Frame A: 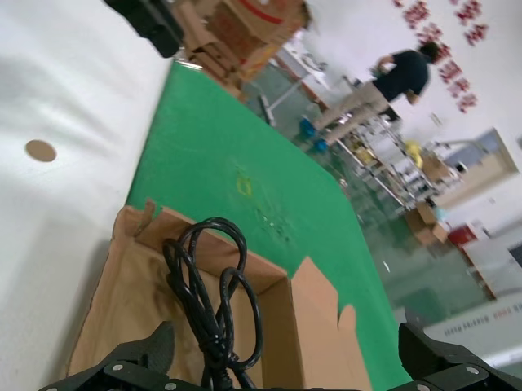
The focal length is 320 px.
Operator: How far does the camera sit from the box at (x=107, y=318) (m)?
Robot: Around 0.25 meters.
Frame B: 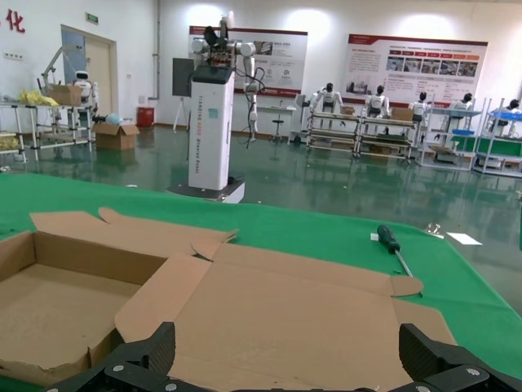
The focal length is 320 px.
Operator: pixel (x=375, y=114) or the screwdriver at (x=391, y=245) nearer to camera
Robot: The screwdriver at (x=391, y=245) sits closer.
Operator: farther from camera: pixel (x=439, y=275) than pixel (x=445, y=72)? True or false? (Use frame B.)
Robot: false
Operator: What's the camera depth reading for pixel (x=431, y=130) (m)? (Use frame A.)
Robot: Roughly 5.23 meters.
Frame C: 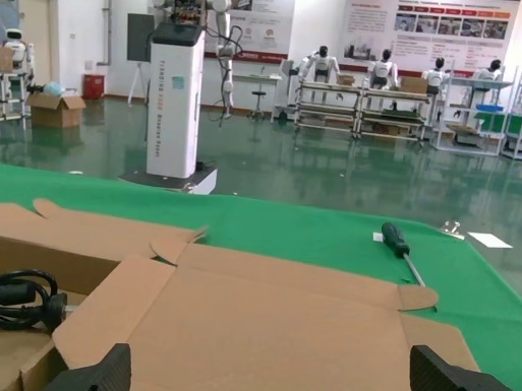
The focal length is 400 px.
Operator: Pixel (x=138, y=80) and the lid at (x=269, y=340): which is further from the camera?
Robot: I'd go with pixel (x=138, y=80).
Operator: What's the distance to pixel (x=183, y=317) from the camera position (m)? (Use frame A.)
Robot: About 0.31 meters.
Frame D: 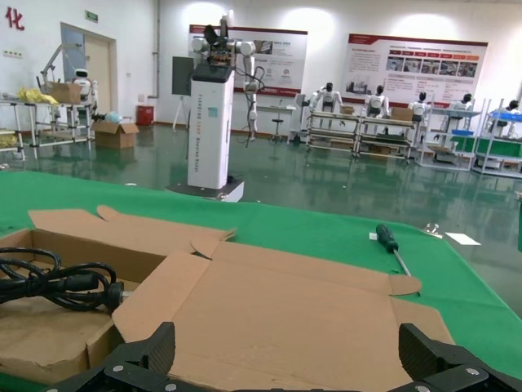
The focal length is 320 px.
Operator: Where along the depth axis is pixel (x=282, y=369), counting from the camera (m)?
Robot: Its depth is about 0.28 meters.
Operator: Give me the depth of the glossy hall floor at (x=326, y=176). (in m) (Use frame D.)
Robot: Close to 4.33 meters.
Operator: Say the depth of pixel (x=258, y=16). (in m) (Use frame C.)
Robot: It's 6.10 meters away.
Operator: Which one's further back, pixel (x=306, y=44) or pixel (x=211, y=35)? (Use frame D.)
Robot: Pixel (x=306, y=44) is farther.
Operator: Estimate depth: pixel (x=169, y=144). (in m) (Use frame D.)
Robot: 5.38 meters, roughly.
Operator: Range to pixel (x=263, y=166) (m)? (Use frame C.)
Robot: The camera is 4.01 meters from pixel (x=263, y=166).
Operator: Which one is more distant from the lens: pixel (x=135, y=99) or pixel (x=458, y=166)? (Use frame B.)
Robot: The more distant is pixel (x=135, y=99).
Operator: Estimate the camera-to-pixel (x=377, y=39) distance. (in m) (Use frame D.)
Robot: It's roughly 5.79 meters from the lens.
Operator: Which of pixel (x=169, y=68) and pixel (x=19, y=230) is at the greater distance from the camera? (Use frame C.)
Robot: Pixel (x=169, y=68), I'd say.
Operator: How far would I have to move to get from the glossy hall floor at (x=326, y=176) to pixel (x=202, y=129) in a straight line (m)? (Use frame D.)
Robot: 2.27 meters or so.
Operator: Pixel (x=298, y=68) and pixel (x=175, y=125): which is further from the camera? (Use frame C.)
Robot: The more distant is pixel (x=298, y=68).
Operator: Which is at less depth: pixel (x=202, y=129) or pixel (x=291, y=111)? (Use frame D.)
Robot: Pixel (x=202, y=129) is in front.
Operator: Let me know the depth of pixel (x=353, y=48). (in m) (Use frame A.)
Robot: Pixel (x=353, y=48) sits about 4.71 meters away.
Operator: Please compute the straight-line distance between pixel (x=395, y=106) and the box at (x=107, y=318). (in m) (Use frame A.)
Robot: Around 5.58 meters, point to point.
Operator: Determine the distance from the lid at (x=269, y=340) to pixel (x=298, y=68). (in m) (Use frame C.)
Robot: 6.15 meters
